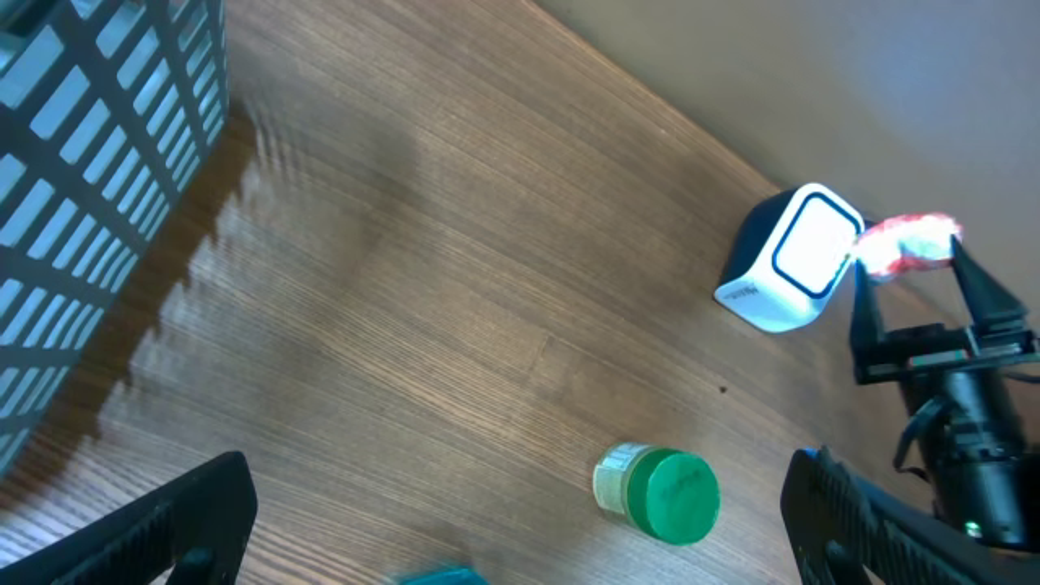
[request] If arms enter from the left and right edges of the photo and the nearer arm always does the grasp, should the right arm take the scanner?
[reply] yes
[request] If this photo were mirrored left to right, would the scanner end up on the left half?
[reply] yes
